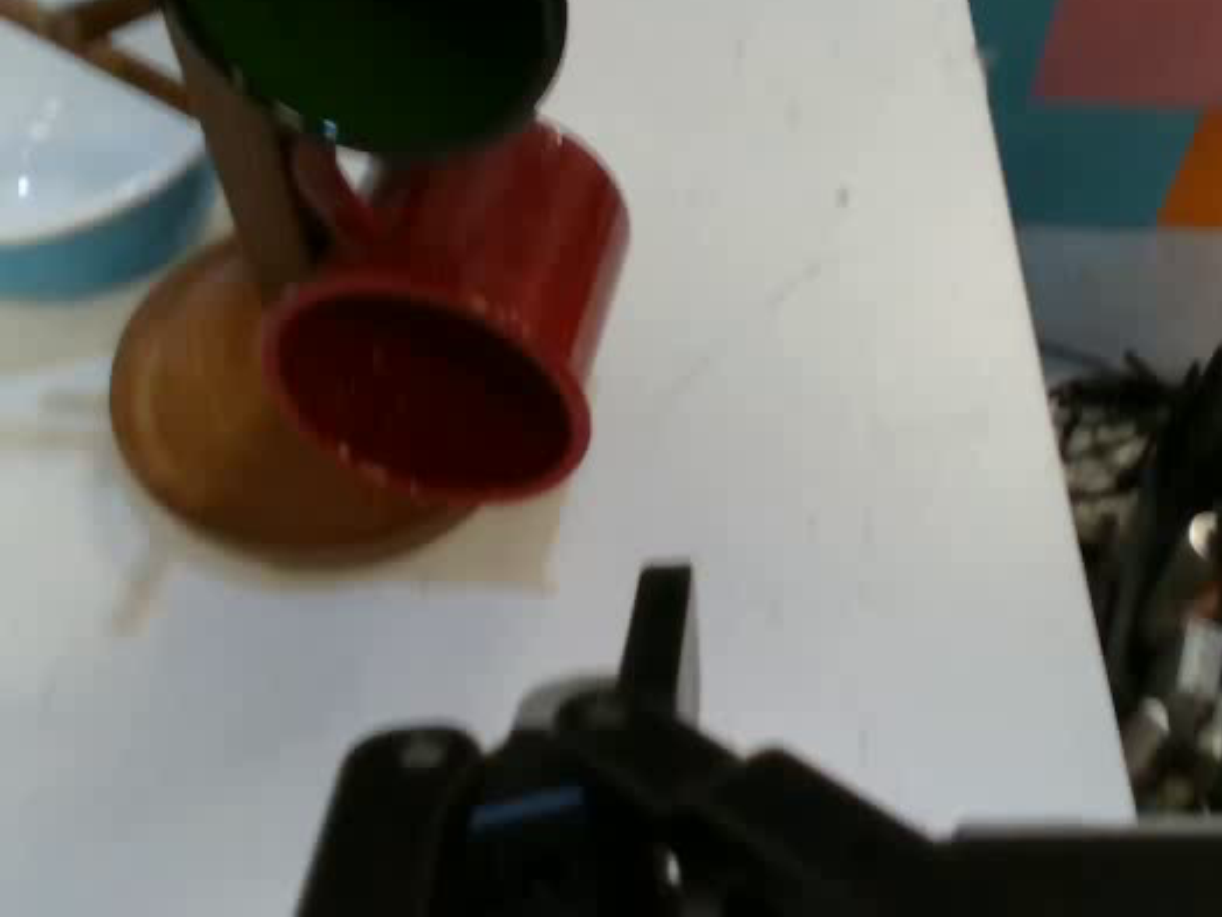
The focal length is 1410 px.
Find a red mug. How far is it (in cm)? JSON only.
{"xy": [432, 355], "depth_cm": 49.2}
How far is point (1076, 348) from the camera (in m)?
1.308
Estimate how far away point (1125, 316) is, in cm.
132.1
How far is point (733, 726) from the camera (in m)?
0.460
